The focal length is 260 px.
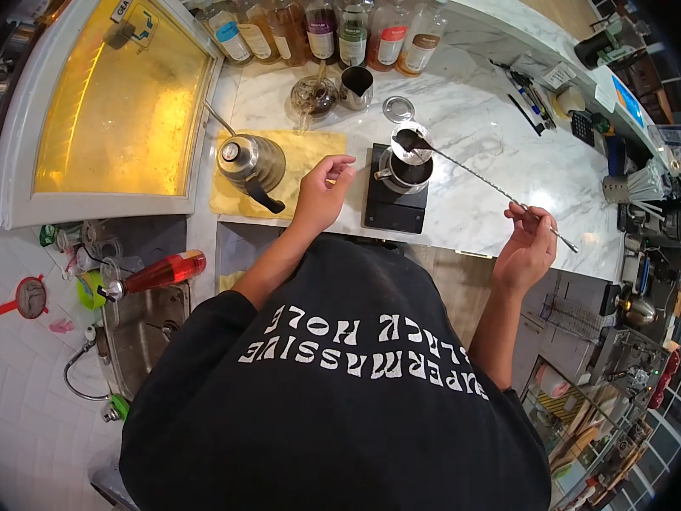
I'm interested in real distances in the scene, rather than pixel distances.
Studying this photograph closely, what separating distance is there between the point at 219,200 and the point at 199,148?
0.455 ft

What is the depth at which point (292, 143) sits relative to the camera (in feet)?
1.776

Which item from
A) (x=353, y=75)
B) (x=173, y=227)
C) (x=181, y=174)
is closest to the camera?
(x=353, y=75)

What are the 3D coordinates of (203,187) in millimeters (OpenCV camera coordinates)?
(-327, -168, 556)

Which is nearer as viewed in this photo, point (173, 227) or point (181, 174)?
point (181, 174)

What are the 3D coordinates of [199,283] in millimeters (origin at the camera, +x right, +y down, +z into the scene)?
(-359, 68, 597)

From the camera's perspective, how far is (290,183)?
55.7cm

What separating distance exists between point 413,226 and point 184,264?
1.677 feet

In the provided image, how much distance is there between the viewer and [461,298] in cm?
146.5

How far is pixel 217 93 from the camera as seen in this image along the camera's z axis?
52.7 centimetres

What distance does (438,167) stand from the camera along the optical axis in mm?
557

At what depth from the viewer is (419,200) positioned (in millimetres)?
539

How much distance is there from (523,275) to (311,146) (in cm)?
48.3

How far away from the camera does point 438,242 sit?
580mm

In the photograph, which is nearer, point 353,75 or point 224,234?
point 353,75

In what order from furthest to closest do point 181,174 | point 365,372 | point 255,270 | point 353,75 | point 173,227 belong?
point 173,227, point 181,174, point 353,75, point 255,270, point 365,372

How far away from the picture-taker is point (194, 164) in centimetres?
51.1

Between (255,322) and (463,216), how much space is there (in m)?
0.513

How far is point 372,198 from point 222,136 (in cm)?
38.8

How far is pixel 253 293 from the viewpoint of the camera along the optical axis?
0.373 metres

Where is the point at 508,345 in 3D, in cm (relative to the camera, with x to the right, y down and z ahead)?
(25.3, 13.0, 31.5)

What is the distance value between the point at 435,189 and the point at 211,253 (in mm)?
554

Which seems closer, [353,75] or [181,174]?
[353,75]
